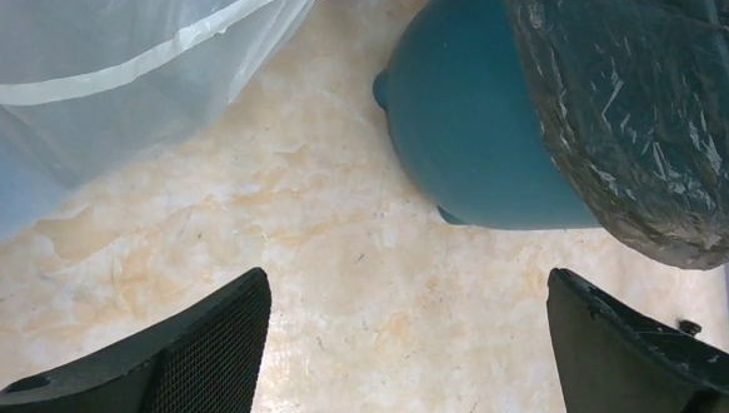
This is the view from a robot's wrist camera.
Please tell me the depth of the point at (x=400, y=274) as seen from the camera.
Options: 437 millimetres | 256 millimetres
437 millimetres
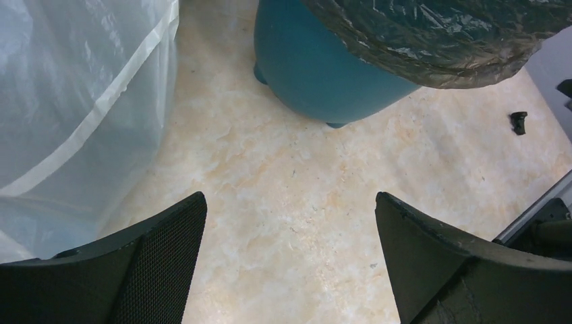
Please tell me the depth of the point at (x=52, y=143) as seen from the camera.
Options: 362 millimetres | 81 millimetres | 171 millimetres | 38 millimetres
171 millimetres
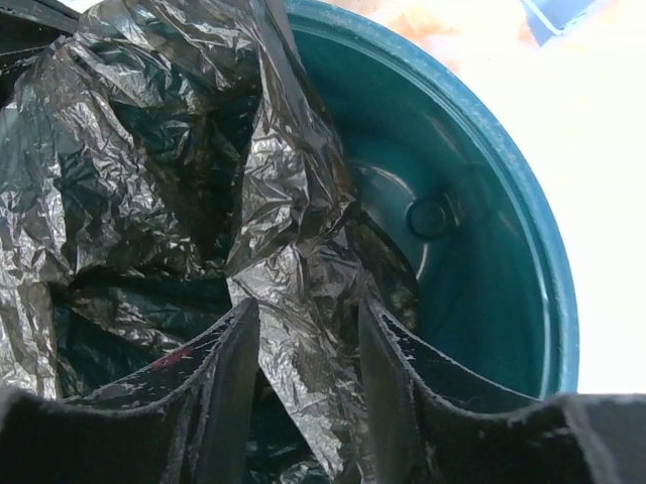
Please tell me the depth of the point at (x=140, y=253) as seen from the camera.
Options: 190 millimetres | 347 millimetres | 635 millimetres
190 millimetres
